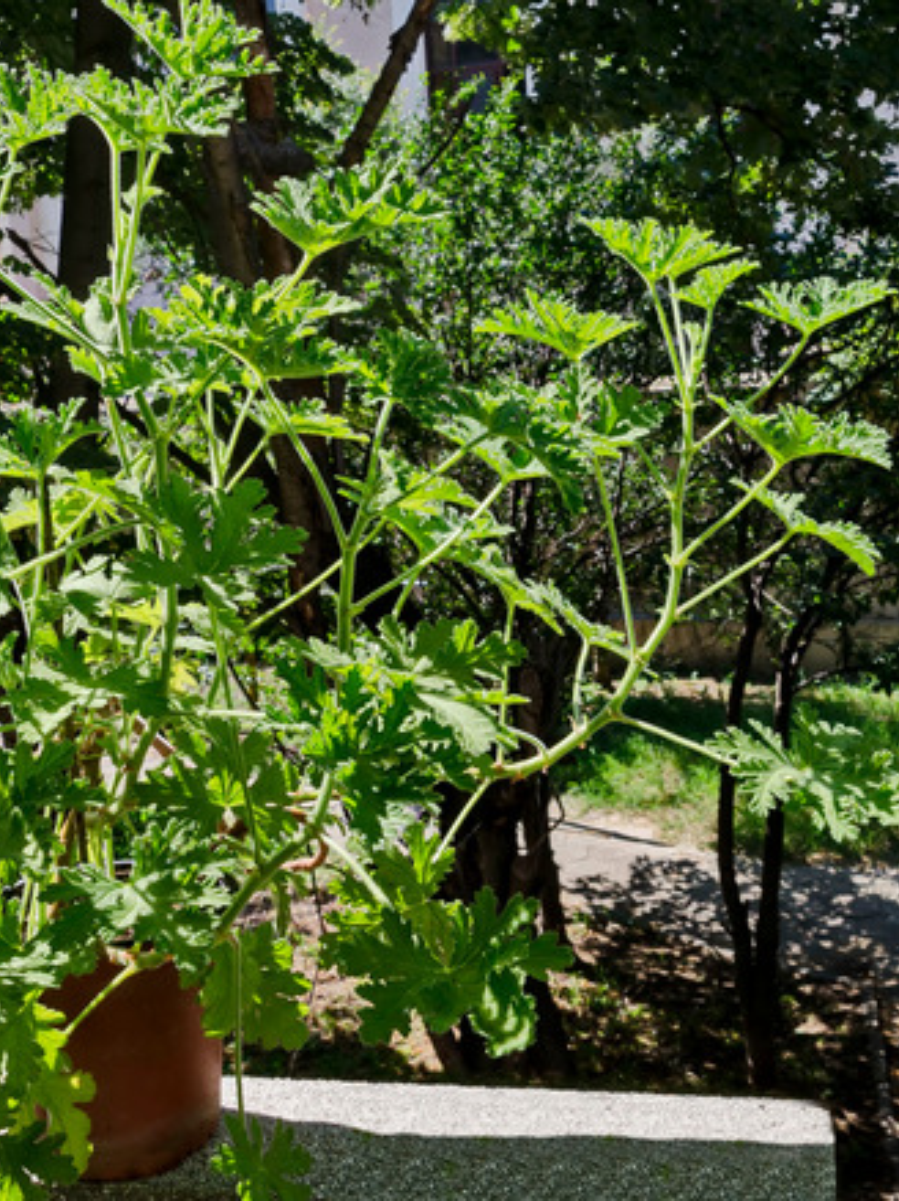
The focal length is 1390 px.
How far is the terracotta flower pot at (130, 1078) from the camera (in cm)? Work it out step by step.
Opposite edges: (105, 953), (105, 1182)
Physical size ~ 24.6 cm
Size in the image = 1182 - 953 = 229 px
Depth = focal length * physical size / size in the image = 1390 * 24.6 / 229 = 149.3 cm
